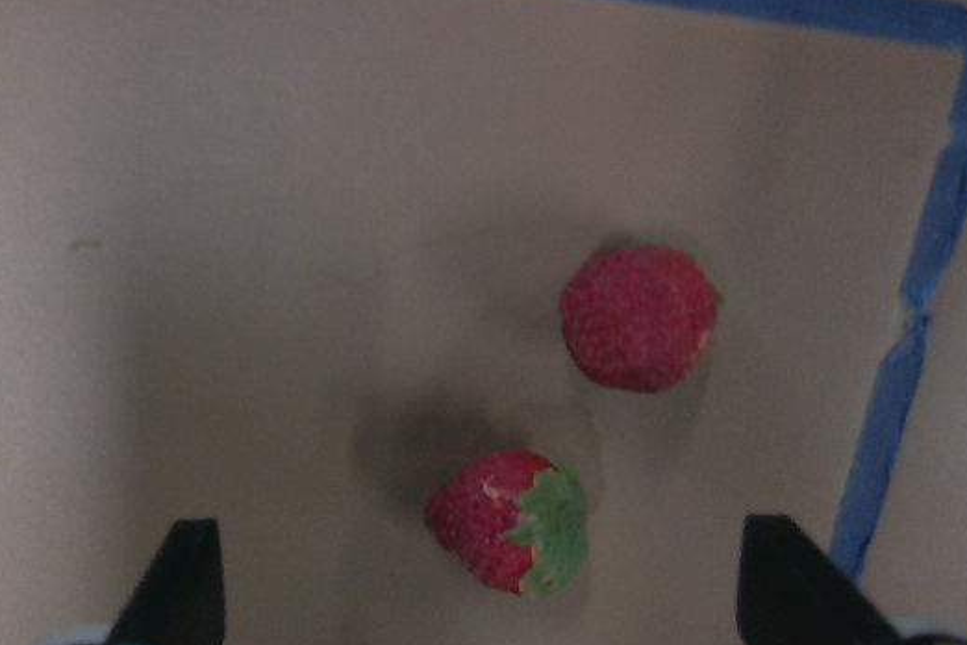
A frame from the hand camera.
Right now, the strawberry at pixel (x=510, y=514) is 1.9 cm from the gripper tips.
